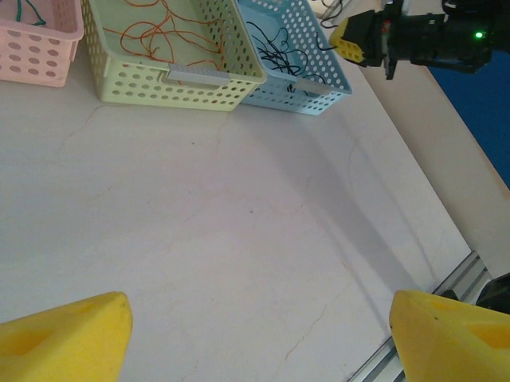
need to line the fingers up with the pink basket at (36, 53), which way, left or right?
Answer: Left
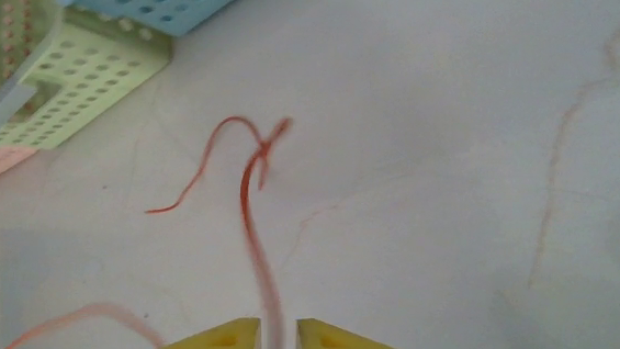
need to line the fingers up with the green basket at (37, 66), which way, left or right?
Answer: Left
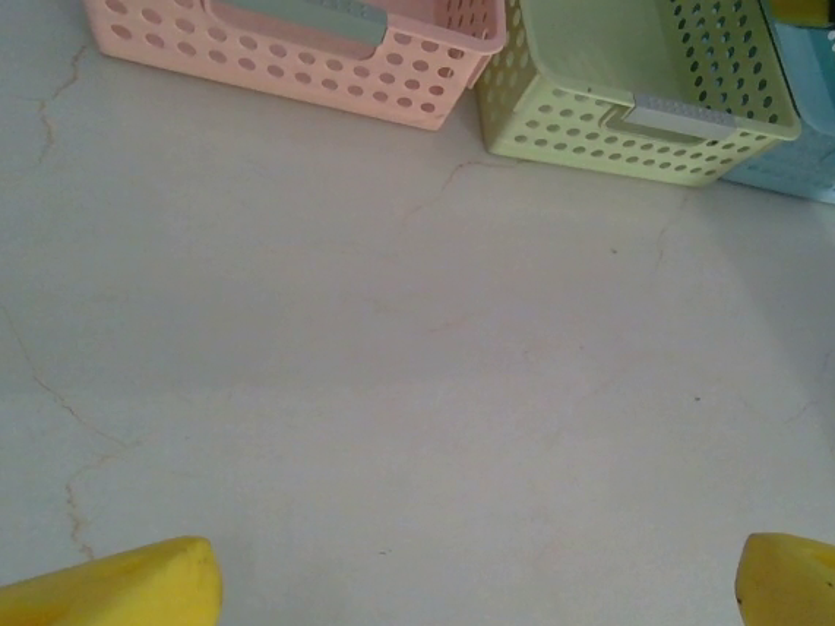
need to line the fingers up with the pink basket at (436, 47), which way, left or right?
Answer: Left
